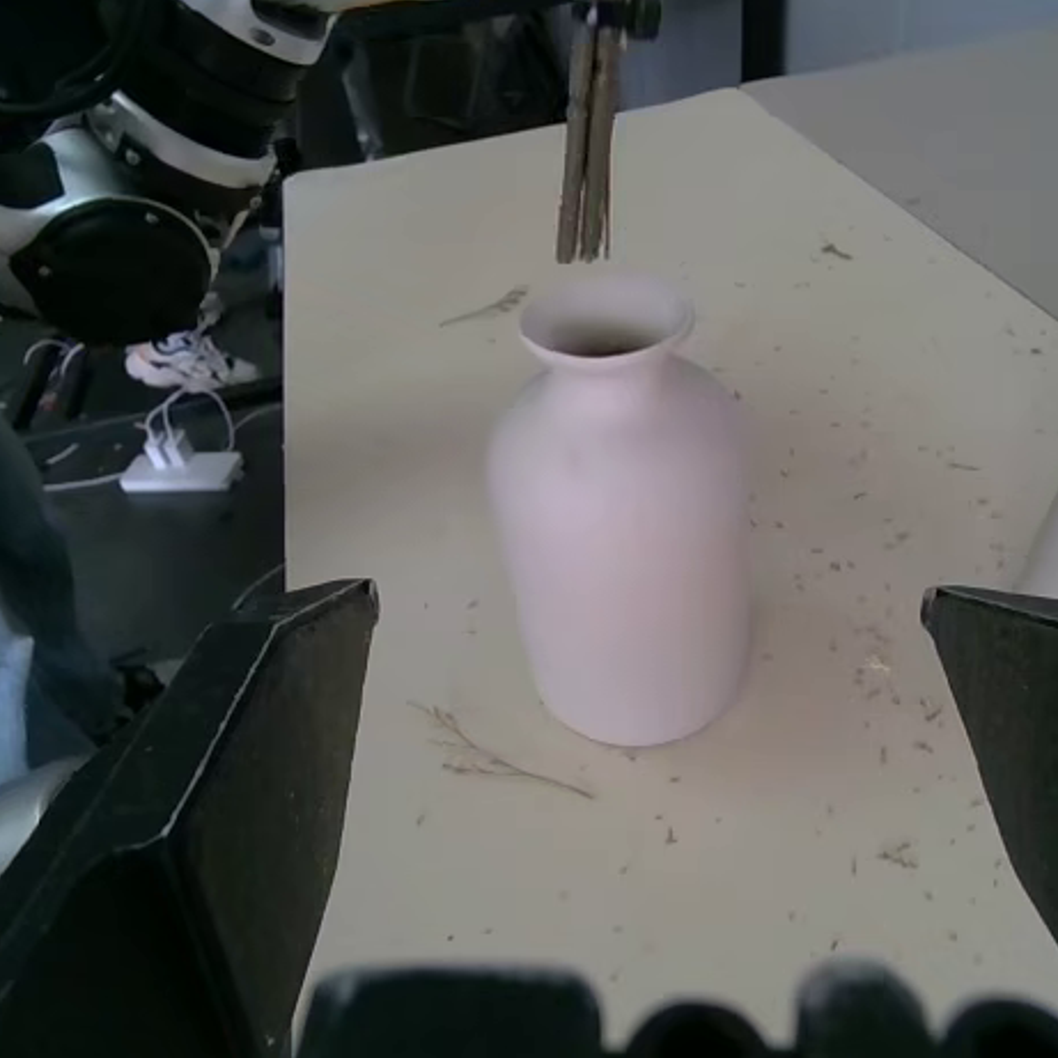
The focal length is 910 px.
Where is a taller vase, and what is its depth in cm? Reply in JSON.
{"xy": [618, 450], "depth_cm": 23.0}
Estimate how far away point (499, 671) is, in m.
0.33
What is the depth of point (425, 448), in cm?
43.5
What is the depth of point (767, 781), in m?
0.29
